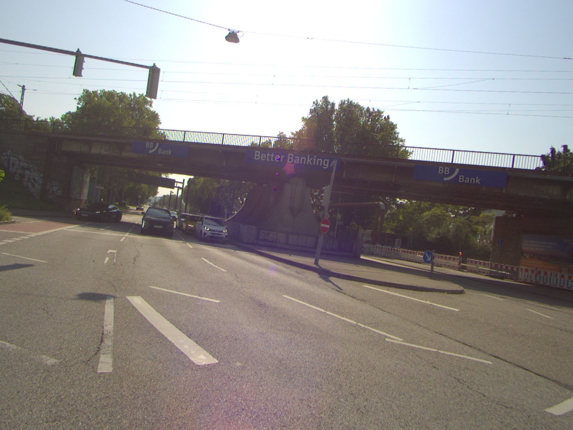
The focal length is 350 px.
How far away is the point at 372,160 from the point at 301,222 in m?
6.27

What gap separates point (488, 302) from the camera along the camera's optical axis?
11929mm

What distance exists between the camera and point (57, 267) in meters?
7.51

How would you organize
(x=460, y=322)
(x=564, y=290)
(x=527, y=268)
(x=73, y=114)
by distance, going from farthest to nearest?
(x=73, y=114), (x=527, y=268), (x=564, y=290), (x=460, y=322)

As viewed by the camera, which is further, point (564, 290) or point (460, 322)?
point (564, 290)

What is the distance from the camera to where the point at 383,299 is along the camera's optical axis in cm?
943

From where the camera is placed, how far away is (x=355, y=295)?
9.46 metres

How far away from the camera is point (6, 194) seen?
27902 mm

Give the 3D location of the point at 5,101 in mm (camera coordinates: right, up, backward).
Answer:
(-53065, 20559, -64528)

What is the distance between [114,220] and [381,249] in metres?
26.5

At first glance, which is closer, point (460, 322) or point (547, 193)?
point (460, 322)

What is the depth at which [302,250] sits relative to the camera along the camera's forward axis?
20828 mm

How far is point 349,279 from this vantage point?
40.7 ft

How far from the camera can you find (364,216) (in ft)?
163

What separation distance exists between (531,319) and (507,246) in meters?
22.0

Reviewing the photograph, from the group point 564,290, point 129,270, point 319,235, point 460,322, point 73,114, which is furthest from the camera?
point 73,114

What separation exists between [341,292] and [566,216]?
24766mm

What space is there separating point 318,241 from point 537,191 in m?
13.3

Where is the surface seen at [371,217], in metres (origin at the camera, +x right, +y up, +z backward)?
(11.90, -0.37, -50.42)

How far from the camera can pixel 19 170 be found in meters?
30.2

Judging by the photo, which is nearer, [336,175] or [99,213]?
[336,175]

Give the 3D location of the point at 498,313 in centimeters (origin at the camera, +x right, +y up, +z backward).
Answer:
(559, -252, -958)

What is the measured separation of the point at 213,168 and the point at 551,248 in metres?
25.2
